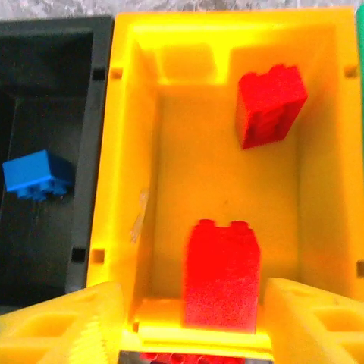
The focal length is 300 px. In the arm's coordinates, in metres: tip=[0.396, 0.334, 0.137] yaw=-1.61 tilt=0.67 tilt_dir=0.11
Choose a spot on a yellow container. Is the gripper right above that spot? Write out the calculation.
Yellow container: pixel (117, 190)
Going straight down, the gripper lands at: (213, 270)
Offset right in the picture ≈ -0.039 m
Offset up in the picture ≈ 0.042 m
Picture right, in the arm's axes = (cos(yaw), sin(yaw)) = (cos(-1.61), sin(-1.61)) = (-0.039, -0.999)
Picture up, in the arm's axes = (-sin(yaw), cos(yaw)) = (0.999, -0.039)
Move = offset right × picture right + offset up × picture up = -0.039 × (-0.039, -0.999) + 0.042 × (0.999, -0.039) = (0.043, 0.037) m
Target = tip + move = (0.396, 0.334) + (0.043, 0.037) = (0.439, 0.371) m
Distance to move = √(0.043² + 0.037²) = 0.057 m
Lined up (within 0.02 m)? 0.057 ≥ 0.02, so no
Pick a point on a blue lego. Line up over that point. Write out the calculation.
Blue lego: pixel (37, 175)
Going straight down, the gripper lands at: (213, 270)
Offset right in the picture ≈ -0.110 m
Offset up in the picture ≈ 0.063 m
Picture right, in the arm's axes = (cos(yaw), sin(yaw)) = (cos(-1.61), sin(-1.61)) = (-0.039, -0.999)
Picture up, in the arm's axes = (-sin(yaw), cos(yaw)) = (0.999, -0.039)
Move = offset right × picture right + offset up × picture up = -0.110 × (-0.039, -0.999) + 0.063 × (0.999, -0.039) = (0.067, 0.107) m
Target = tip + move = (0.396, 0.334) + (0.067, 0.107) = (0.463, 0.441) m
Distance to move = √(0.067² + 0.107²) = 0.126 m
Already lined up (within 0.02 m)? 0.126 ≥ 0.02, so no
